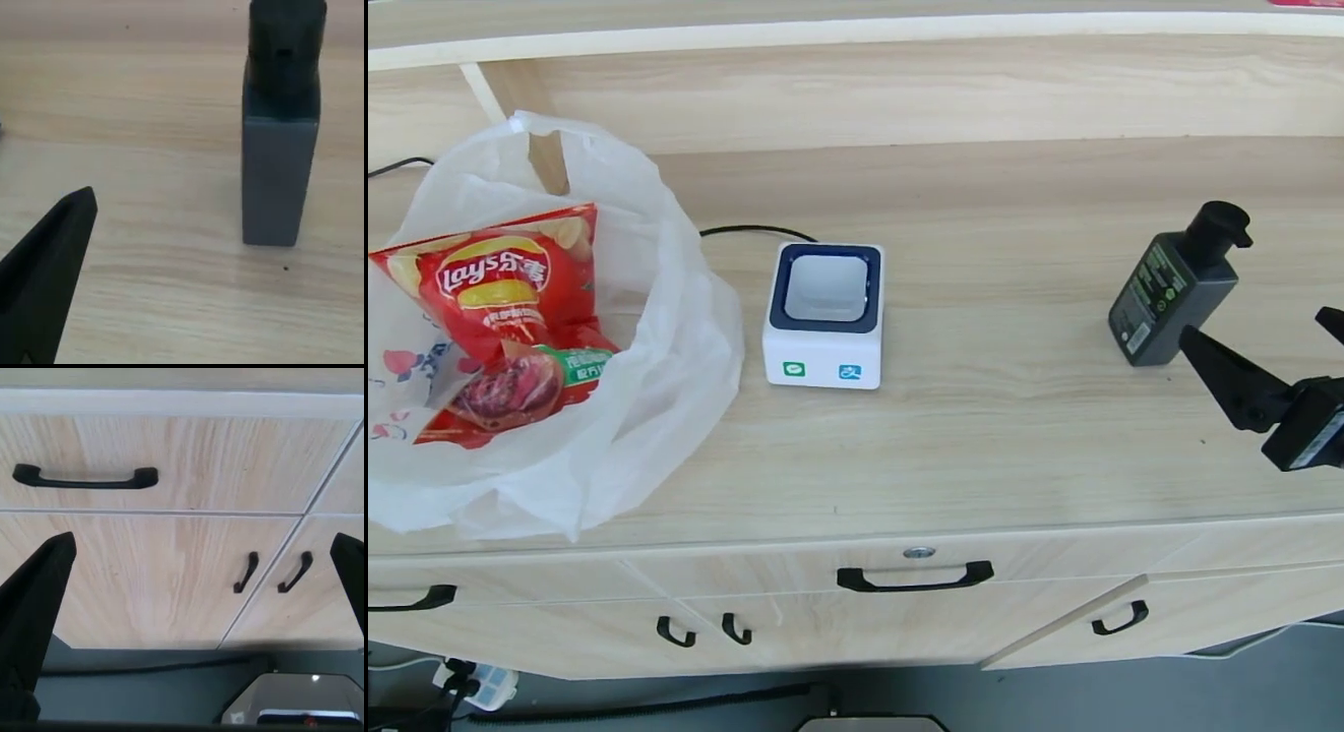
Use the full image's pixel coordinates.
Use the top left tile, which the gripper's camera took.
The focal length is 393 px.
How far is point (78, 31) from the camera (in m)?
0.408
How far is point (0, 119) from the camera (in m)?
0.326
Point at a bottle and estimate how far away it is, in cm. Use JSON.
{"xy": [282, 131], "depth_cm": 15.5}
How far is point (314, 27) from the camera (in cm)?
13.1
